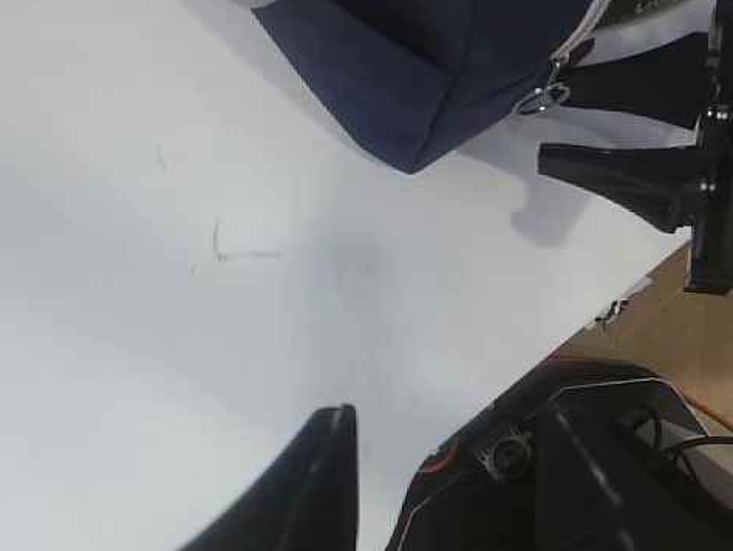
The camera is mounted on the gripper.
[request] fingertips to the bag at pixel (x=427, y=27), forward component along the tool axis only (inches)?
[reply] That'd be 7 in.
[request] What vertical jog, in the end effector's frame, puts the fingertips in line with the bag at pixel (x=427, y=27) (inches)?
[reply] Go 2 in up.
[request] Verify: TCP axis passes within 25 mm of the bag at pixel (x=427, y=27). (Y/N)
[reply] N
